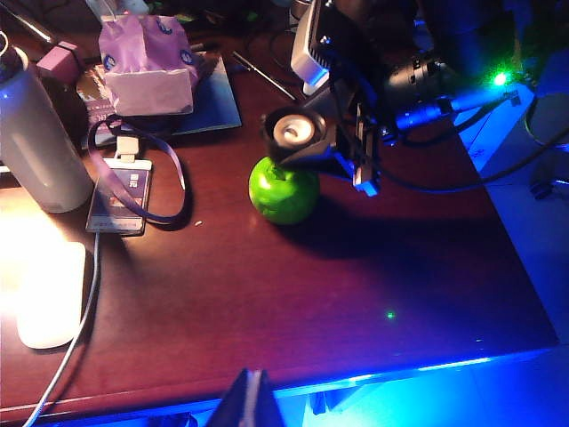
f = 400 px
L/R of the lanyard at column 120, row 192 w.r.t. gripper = left
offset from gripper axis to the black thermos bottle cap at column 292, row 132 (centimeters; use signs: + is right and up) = [0.7, -4.4]
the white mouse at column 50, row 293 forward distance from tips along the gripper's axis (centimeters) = 25.1
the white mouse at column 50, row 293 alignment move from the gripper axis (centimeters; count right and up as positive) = [-23.6, -18.7]
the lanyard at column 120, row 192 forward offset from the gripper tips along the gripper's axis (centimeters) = 36.8
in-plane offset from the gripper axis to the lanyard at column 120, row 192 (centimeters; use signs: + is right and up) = [-19.8, -13.1]
